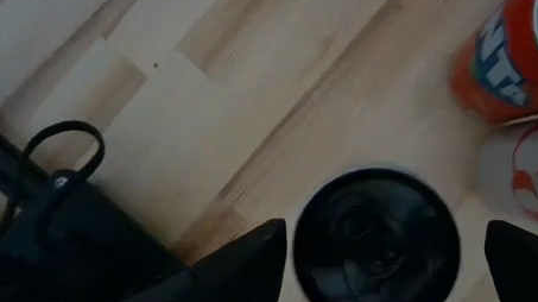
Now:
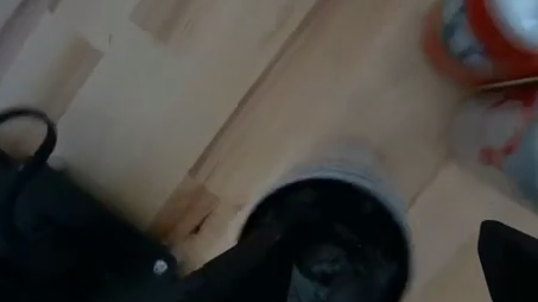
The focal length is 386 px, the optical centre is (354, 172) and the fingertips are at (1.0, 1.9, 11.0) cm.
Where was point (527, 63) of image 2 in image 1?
out of view
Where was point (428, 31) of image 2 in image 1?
[457, 70]
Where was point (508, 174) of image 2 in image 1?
out of view
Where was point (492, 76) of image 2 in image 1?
[522, 109]
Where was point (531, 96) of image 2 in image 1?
out of view
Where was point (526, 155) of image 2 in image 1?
out of view
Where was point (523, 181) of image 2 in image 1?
out of view
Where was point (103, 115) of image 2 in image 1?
[143, 136]
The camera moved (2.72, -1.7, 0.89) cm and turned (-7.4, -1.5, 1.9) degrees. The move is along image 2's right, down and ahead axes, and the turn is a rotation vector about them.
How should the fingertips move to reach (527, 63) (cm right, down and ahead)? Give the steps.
In image 1: out of view, so can't triangulate
Depth: about 15.4 cm
Right of the camera = (x - centre x) * depth / focal length = (527 - 354) * 15.4 / 386 = 6.9 cm
Down from the camera = (y - centre y) * depth / focal length = (63 - 172) * 15.4 / 386 = -4.3 cm
Offset = (right, down, depth) - fingertips = (6.9, -4.3, 15.4) - (1.0, 1.9, 11.0) = (5.9, -6.2, 4.4) cm
Between the fingers? no
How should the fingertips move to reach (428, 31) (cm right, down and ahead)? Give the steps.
In image 1: (457, 70)
Lens distortion: small
With the camera's turn undone = (457, 70) rotated by (7.4, 1.5, -1.9) degrees = (468, 10)
Shift in x = 468 - 428 = 40 px
Pixels from centre = 468 - 354 = 114 px
Depth = (focal length * move right - pixels from centre * move ahead) / shift = (386 * 2.72 - 114 * 0.89) / 40 = (1049.92 - 101.46) / 40 = 948.46 / 40 = 23.7 cm
Right of the camera = (x - centre x) * depth / focal length = (428 - 354) * 23.7 / 386 = 4.5 cm
Down from the camera = (y - centre y) * depth / focal length = (31 - 172) * 23.7 / 386 = -8.7 cm
Offset = (right, down, depth) - fingertips = (4.5, -8.7, 23.7) - (1.0, 1.9, 11.0) = (3.5, -10.6, 12.7) cm
Between the fingers? no
